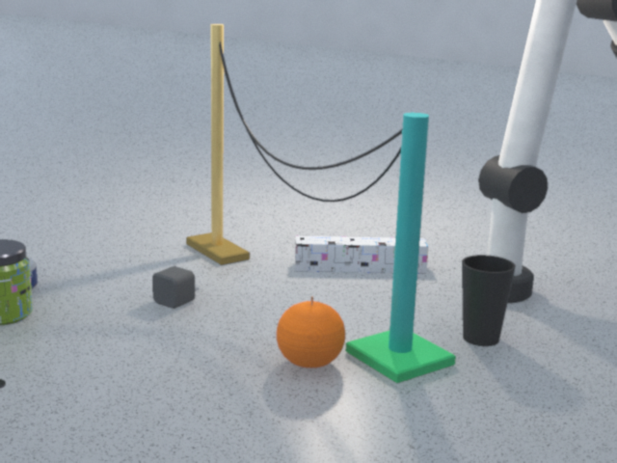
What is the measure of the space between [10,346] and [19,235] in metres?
0.434

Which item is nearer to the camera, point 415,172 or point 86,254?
point 415,172

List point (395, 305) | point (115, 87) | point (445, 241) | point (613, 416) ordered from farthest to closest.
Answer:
point (115, 87)
point (445, 241)
point (395, 305)
point (613, 416)

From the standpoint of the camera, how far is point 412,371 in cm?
102.7

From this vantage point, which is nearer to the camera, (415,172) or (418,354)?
(415,172)

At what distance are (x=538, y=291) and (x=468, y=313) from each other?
0.771 ft

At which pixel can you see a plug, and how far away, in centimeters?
(174,286), 119.2 centimeters

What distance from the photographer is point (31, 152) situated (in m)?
2.037

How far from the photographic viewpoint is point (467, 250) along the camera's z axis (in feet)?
4.846

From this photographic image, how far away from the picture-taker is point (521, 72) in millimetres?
1209

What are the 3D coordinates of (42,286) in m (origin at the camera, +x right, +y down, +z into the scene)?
(-0.377, 0.079, 1.266)

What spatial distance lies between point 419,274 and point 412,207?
370mm

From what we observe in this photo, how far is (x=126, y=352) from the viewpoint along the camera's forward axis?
1075 millimetres

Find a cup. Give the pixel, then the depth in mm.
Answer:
[485, 297], 1095 mm

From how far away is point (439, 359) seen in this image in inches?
41.35

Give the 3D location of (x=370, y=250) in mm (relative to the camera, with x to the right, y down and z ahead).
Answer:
(94, 28, 1350)

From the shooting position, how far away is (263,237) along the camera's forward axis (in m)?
1.507

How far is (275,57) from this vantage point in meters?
3.848

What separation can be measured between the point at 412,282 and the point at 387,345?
0.310 feet
